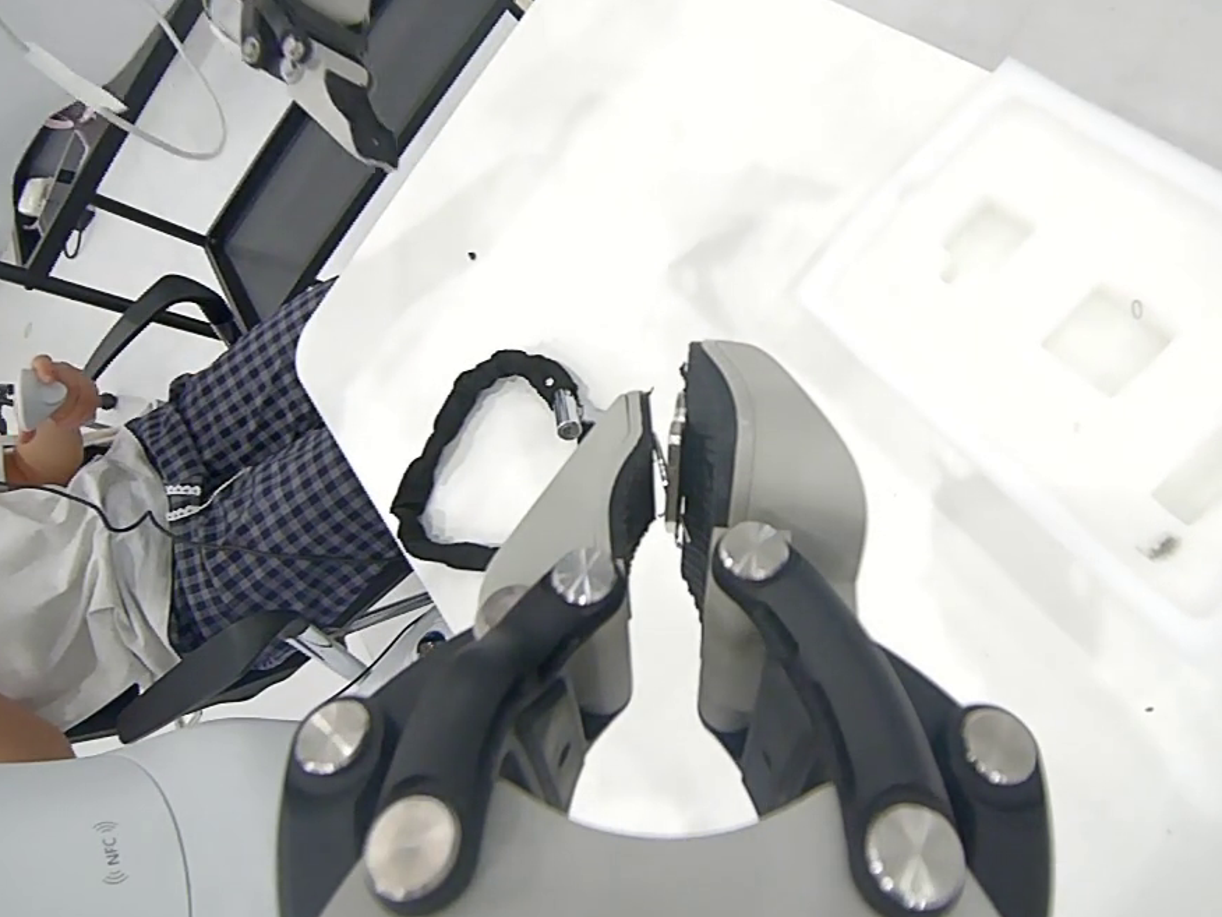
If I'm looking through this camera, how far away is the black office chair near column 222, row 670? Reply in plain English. Estimated at 680 mm.
